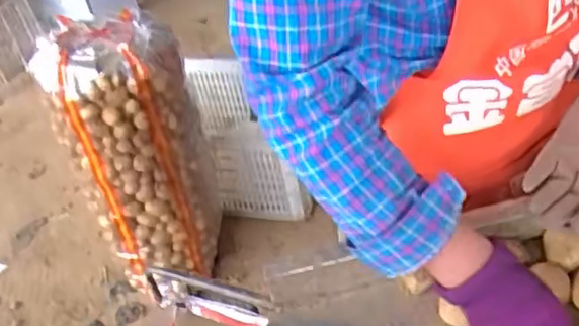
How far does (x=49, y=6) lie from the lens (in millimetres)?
2711

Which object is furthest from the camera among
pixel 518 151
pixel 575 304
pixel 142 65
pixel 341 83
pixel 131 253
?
pixel 131 253

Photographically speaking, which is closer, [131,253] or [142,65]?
[142,65]

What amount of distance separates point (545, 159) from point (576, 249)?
0.100 m

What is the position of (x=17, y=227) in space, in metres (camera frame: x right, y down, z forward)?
(-0.848, 0.203, 2.063)

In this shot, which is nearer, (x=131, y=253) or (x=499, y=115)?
(x=499, y=115)

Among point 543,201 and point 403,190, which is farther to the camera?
point 543,201

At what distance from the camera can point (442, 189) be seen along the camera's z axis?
52.2 centimetres

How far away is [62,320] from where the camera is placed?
1.693 meters

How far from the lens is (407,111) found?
0.650 metres

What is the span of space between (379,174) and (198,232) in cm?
116.0

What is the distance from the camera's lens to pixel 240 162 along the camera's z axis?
1750mm

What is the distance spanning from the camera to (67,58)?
1.314 m

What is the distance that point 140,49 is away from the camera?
1.342 m

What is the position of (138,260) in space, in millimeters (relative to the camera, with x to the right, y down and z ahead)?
(-373, 243, 1610)

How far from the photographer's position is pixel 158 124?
4.646 ft

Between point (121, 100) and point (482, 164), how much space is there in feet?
2.758

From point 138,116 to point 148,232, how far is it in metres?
0.328

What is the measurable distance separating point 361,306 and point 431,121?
0.212m

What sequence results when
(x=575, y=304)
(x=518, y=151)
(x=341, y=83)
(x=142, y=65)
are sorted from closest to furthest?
(x=341, y=83), (x=575, y=304), (x=518, y=151), (x=142, y=65)

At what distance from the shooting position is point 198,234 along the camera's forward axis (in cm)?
164.4

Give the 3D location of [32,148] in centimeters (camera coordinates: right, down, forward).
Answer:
(-88.9, -4.8, 230.4)
